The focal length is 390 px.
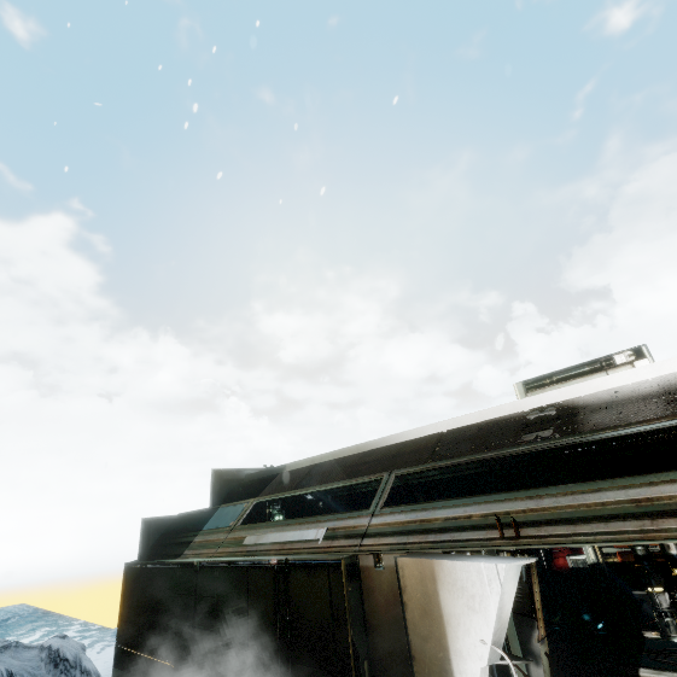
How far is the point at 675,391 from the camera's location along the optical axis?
4.70 meters

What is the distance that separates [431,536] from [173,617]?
18.3 feet

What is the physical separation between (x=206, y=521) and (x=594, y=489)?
25.2 feet

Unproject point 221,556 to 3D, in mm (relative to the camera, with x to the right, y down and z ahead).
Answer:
(-1993, 3738, 6698)

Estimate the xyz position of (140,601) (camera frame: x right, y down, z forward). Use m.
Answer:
(-4.05, 5.40, 8.07)

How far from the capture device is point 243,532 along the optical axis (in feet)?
23.2

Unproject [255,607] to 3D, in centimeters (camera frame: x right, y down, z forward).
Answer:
(-116, 376, 550)

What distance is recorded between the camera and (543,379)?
8.85 m

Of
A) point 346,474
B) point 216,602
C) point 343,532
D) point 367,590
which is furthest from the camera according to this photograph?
point 346,474

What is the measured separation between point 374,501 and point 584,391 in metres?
3.57

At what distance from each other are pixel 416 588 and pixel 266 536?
355 cm

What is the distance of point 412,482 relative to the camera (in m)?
10.5

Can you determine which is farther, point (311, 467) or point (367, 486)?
point (367, 486)

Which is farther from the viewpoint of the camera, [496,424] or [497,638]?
[496,424]

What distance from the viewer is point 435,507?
459 cm

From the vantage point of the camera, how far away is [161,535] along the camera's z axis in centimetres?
968

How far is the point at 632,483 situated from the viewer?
336cm

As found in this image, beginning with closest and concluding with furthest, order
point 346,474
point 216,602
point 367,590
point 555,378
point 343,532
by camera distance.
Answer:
point 367,590
point 343,532
point 216,602
point 346,474
point 555,378

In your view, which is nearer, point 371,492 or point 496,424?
point 496,424

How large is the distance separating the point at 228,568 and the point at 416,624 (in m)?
3.67

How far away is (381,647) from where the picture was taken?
4.26 metres

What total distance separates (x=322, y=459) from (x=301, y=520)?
11.3 ft

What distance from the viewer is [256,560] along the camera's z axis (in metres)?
5.70
